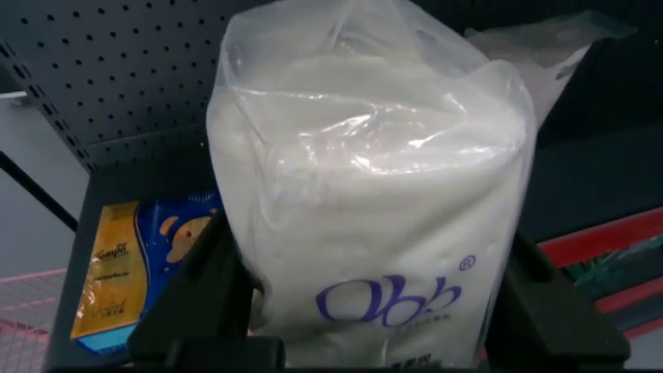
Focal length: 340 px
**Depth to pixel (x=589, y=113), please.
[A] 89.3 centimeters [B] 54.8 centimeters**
B

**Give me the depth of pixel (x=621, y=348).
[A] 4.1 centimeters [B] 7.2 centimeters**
B

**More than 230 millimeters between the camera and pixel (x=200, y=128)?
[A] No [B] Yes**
B

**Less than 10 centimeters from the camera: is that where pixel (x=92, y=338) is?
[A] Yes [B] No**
B

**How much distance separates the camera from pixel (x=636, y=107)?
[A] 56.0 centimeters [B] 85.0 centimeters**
A

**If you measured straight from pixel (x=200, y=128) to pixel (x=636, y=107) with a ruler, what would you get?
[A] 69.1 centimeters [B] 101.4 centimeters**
A

